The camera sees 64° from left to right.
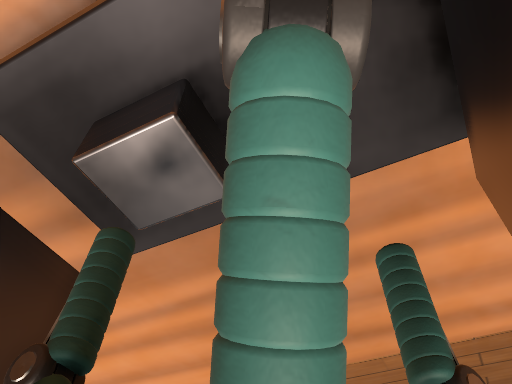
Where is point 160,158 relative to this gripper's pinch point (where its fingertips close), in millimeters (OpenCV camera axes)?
(-39, -10, 29)

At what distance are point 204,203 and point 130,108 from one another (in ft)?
0.165

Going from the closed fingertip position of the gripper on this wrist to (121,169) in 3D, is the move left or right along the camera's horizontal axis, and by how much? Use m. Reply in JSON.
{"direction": "left", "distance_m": 0.055}

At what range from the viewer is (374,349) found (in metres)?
0.368

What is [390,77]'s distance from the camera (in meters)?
0.168

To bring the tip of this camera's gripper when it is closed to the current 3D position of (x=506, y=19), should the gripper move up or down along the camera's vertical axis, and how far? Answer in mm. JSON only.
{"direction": "up", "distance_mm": 28}

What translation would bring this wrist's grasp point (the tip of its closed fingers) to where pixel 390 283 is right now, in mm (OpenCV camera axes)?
(43, 33, 5)

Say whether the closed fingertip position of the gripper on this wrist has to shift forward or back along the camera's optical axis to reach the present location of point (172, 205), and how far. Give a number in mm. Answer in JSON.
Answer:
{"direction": "forward", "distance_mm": 45}

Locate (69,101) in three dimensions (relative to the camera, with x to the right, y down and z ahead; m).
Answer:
(-0.081, -0.039, 0.179)

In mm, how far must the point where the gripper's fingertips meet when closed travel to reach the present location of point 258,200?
92

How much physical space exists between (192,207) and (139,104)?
4.8cm

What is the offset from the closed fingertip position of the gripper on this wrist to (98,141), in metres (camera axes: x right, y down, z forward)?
(-0.064, -0.017, 0.031)

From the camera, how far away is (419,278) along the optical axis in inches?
5.29

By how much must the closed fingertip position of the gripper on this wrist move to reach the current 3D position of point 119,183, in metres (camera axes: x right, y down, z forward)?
(-0.058, -0.001, 0.038)

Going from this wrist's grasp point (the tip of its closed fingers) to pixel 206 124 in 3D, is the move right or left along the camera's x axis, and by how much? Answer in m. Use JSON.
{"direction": "left", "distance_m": 0.022}

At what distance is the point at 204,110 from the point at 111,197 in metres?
0.054

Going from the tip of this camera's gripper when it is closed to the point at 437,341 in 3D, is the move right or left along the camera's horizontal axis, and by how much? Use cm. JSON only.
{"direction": "right", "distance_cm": 5.0}

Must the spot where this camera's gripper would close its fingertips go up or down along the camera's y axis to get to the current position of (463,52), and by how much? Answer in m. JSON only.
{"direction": "up", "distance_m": 0.034}

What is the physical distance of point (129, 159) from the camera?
0.161 m

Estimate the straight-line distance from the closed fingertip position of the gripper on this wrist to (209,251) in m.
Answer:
0.165
